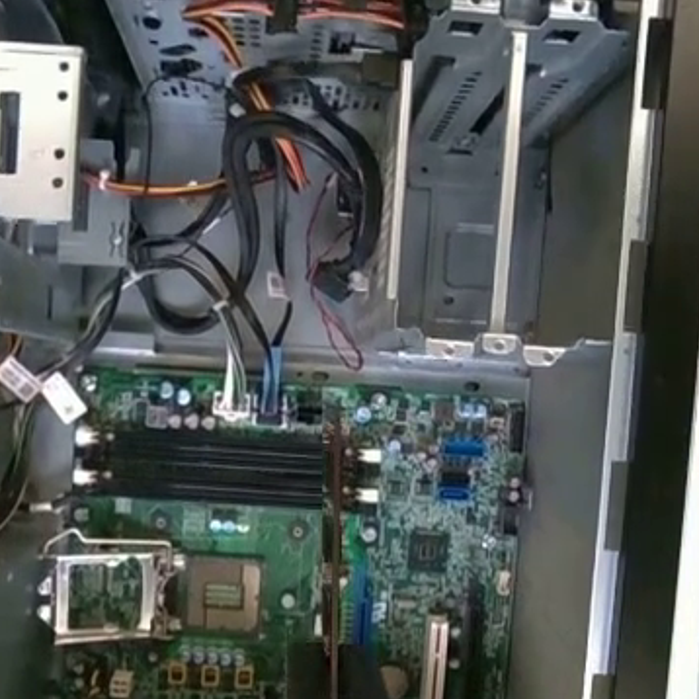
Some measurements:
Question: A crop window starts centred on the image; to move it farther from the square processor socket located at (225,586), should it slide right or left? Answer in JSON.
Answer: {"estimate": "right"}

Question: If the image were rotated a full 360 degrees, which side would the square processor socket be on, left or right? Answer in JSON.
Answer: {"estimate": "left"}

